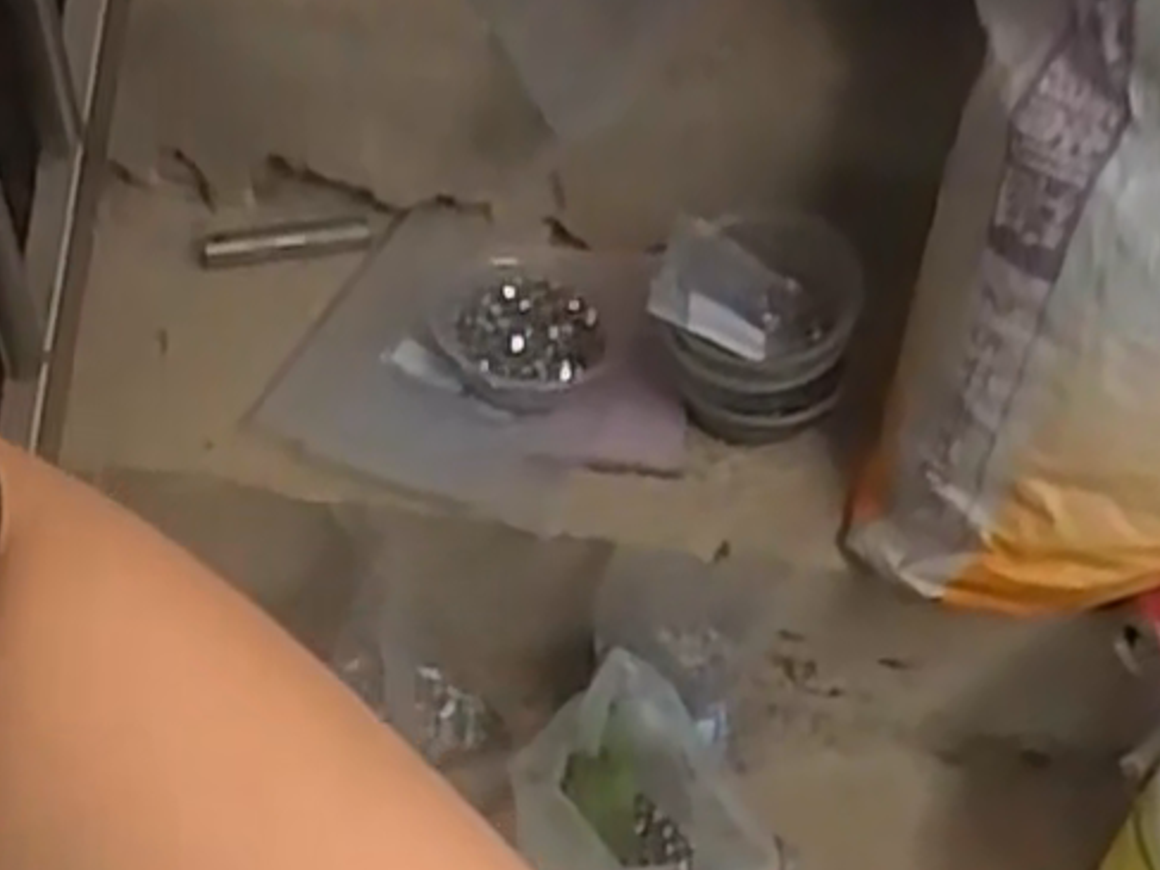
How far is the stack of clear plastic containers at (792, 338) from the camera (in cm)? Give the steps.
Edges: (754, 213), (754, 444)
Real size: about 14.3 cm
Size in the image = 444 - 213 = 231 px
Focal length: about 1600 px
Distance from the camera = focal length * real size / size in the image = 1600 * 14.3 / 231 = 99.0 cm
